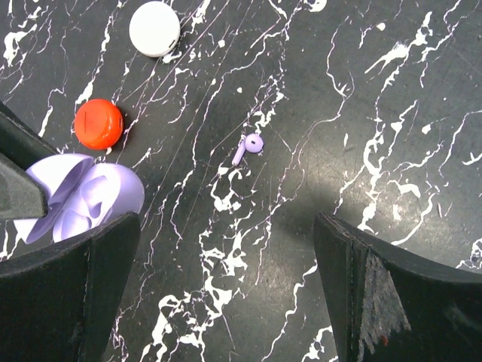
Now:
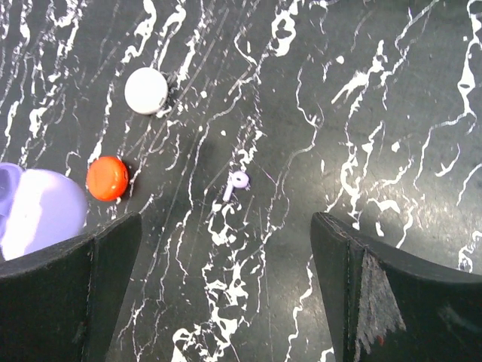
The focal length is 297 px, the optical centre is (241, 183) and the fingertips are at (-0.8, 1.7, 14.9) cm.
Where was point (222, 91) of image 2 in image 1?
[243, 43]
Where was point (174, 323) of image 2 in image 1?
[161, 289]
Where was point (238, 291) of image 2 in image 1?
[237, 261]
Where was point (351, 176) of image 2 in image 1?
[374, 154]
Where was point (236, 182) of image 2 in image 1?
[250, 146]
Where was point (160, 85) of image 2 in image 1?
[172, 25]
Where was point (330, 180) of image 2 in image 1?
[351, 156]
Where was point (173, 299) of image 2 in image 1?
[163, 264]
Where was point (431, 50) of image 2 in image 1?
[480, 29]
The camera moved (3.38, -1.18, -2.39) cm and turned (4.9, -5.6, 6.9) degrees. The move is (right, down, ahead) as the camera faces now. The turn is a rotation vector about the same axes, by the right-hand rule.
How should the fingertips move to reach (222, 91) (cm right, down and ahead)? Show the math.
Match in image 1: (243, 43)
Lens distortion: small
Corrected for the turn = (243, 43) rotated by (-4.9, 5.6, -6.9) degrees = (257, 72)
Parallax in x = 257 − 222 = 35 px
Pixels from centre = 257 − 241 = 16 px
Depth = (focal length × move right − pixels from centre × move ahead) ÷ parallax = (297 × 3.38 − 16 × (-2.39)) ÷ 35 = (1003.86 − (-38.24)) ÷ 35 = 1042.1 ÷ 35 = 29.8 cm
Right of the camera = (x − centre x) × depth ÷ focal length = (222 − 241) × 29.8 ÷ 297 = -1.9 cm
Down from the camera = (y − centre y) × depth ÷ focal length = (91 − 183) × 29.8 ÷ 297 = -9.2 cm
From the fingertips = (right, down, depth) − fingertips = (-1.9, -9.2, 29.8) − (-0.8, 1.7, 14.9) = (-1.1, -10.9, 14.9) cm
Is that point where the fingertips would close? no
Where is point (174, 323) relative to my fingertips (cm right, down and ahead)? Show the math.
Match in image 1: (161, 289)
Lens distortion: small
Corrected for the turn = (161, 289) rotated by (-4.9, 5.6, -6.9) degrees = (204, 324)
Parallax in x = 204 − 174 = 30 px
Pixels from centre = 204 − 241 = -37 px
Depth = (focal length × move right − pixels from centre × move ahead) ÷ parallax = (297 × 3.38 − (-37) × (-2.39)) ÷ 30 = (1003.86 − 88.43) ÷ 30 = 915.43 ÷ 30 = 30.5 cm
Right of the camera = (x − centre x) × depth ÷ focal length = (174 − 241) × 30.5 ÷ 297 = -6.9 cm
Down from the camera = (y − centre y) × depth ÷ focal length = (323 − 183) × 30.5 ÷ 297 = 14.4 cm
From the fingertips = (right, down, depth) − fingertips = (-6.9, 14.4, 30.5) − (-0.8, 1.7, 14.9) = (-6.1, 12.7, 15.6) cm
Is that point where the fingertips would close? no
